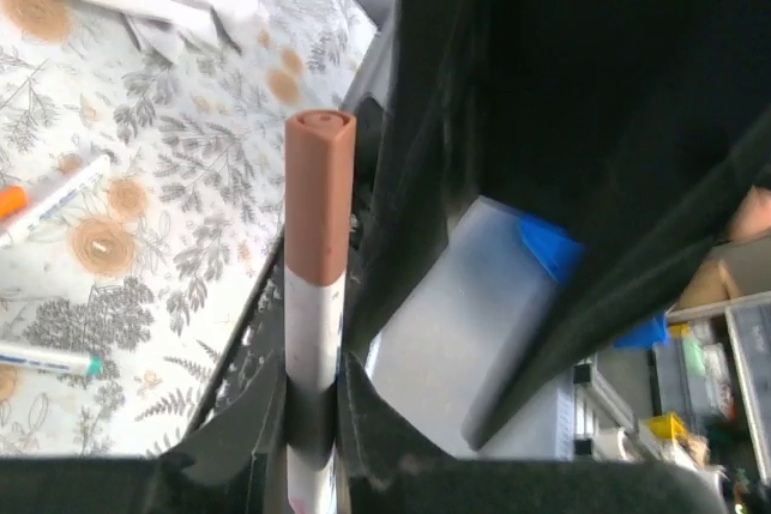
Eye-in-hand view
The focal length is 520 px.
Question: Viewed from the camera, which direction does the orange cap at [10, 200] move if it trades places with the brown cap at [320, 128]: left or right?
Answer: Right.

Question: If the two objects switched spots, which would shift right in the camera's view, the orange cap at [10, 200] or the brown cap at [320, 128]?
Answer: The orange cap.

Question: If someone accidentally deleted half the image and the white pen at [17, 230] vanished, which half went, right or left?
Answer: Left.

